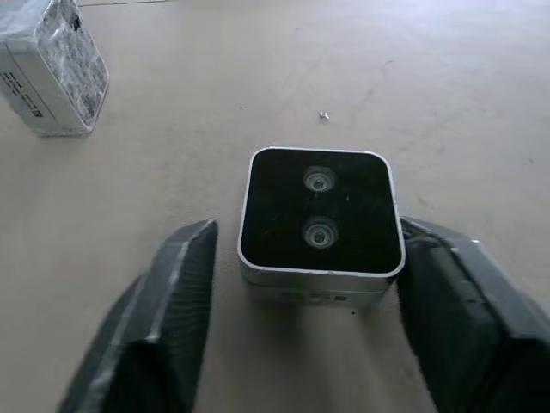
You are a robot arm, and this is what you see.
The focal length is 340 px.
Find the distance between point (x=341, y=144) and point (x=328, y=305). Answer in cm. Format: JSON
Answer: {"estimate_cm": 6.7}
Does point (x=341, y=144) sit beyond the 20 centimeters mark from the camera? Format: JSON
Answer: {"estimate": false}
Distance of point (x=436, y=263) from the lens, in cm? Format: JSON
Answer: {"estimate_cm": 7.4}
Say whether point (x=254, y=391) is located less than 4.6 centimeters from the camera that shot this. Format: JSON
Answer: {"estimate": false}
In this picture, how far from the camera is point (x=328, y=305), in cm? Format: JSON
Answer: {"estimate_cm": 9.7}
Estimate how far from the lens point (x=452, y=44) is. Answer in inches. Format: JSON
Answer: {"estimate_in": 7.1}
